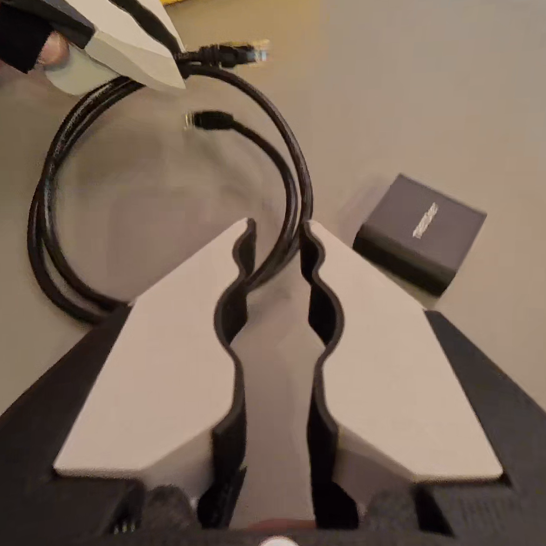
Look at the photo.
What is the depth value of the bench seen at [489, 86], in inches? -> 12 inches.
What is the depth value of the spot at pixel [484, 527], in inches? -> 2 inches.
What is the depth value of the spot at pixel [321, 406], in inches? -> 3 inches.
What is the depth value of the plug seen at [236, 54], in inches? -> 9 inches.
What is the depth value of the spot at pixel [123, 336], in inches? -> 3 inches.
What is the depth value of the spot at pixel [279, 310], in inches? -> 8 inches.
